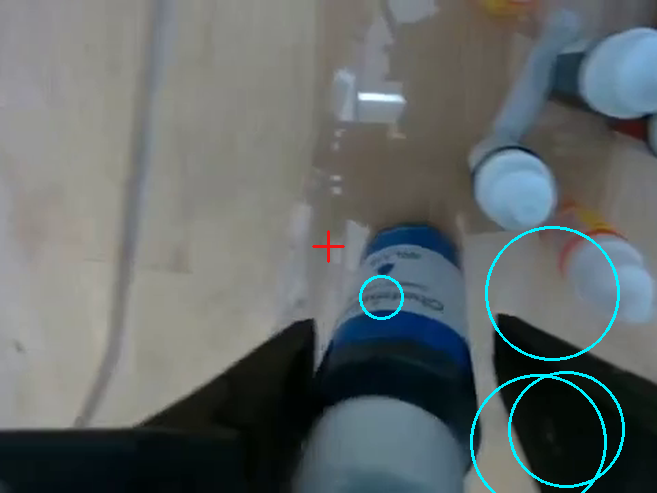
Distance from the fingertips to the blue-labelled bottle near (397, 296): 1.4cm.
